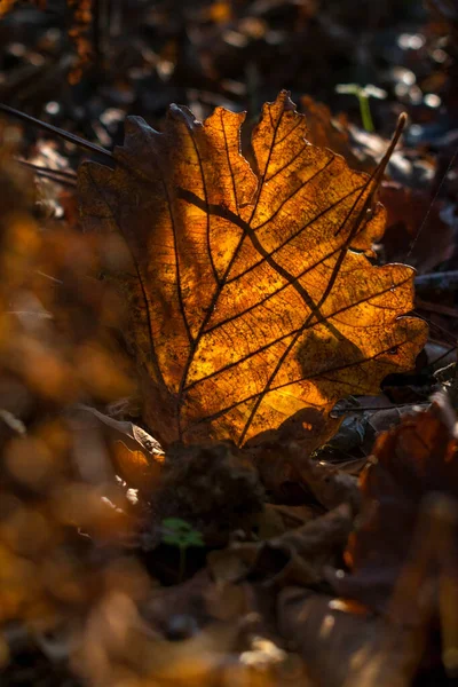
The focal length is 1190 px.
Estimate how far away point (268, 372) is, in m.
0.35
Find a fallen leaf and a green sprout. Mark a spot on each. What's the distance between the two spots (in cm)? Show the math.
Fallen leaf: pixel (247, 275), depth ≈ 34.6 cm
Green sprout: pixel (181, 538), depth ≈ 30.0 cm
Offset in the image plane ≈ 7.1 cm
Depth offset = 34.6 − 30.0 = 4.6 cm
Straight-line distance = √(offset in the image plane² + depth offset²) = √(7.1² + 4.6²) = 8.5 cm
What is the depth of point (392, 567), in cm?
28.3
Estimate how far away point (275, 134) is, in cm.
34.0
